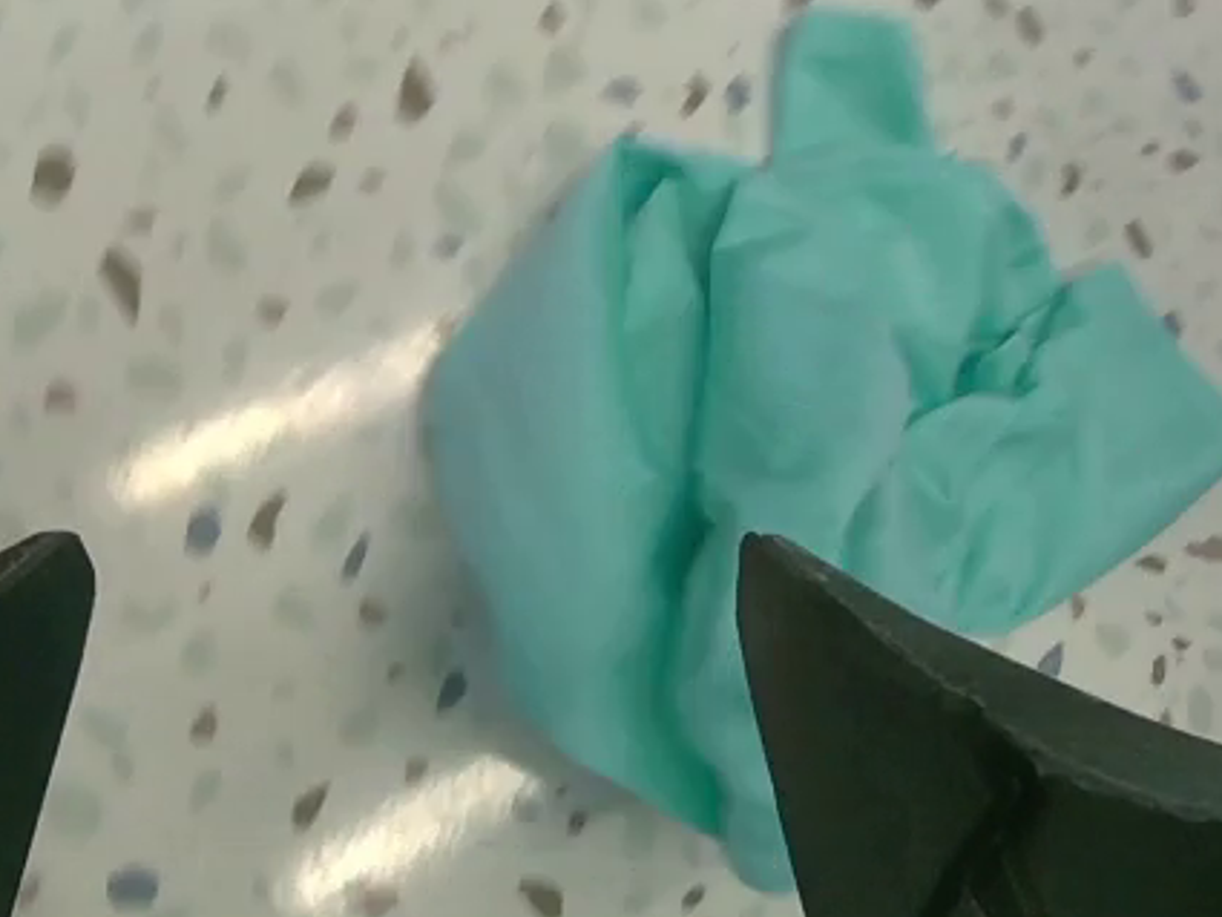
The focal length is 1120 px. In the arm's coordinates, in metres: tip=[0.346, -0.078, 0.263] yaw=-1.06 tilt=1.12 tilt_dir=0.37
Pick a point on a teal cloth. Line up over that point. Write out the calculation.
Teal cloth: pixel (613, 426)
Spot straight below the gripper: (233, 624)
Gap right in the picture: about 0.111 m
Gap up in the picture: about 0.061 m
Picture right, in the arm's axes = (cos(yaw), sin(yaw)) = (cos(-1.06), sin(-1.06)) = (0.489, -0.872)
Picture up, in the arm's axes = (-sin(yaw), cos(yaw)) = (0.872, 0.489)
Move = gap right * picture right + gap up * picture up = 0.111 * (0.489, -0.872) + 0.061 * (0.872, 0.489) = (0.107, -0.067) m
New position = tip + move = (0.346, -0.078) + (0.107, -0.067) = (0.453, -0.145) m
Distance to move = sqrt(0.107^2 + (-0.067)^2) = 0.126 m
Lined up before moving (within 0.02 m)? 0.126 >= 0.02, so no
